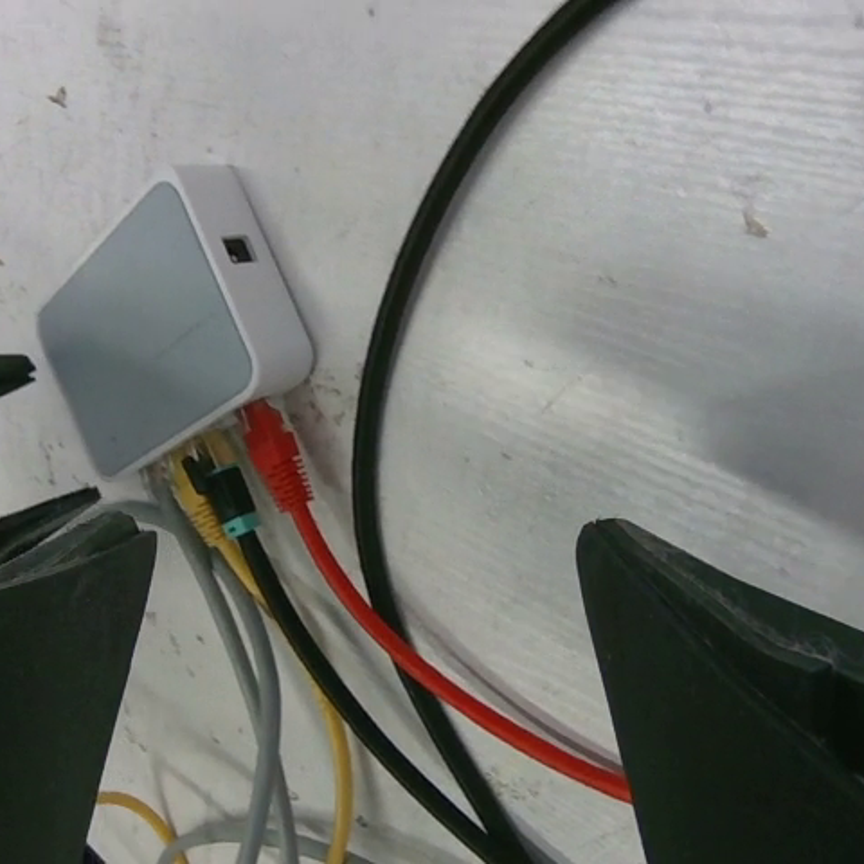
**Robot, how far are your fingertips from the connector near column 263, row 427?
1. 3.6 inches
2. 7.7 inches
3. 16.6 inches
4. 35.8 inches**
1.

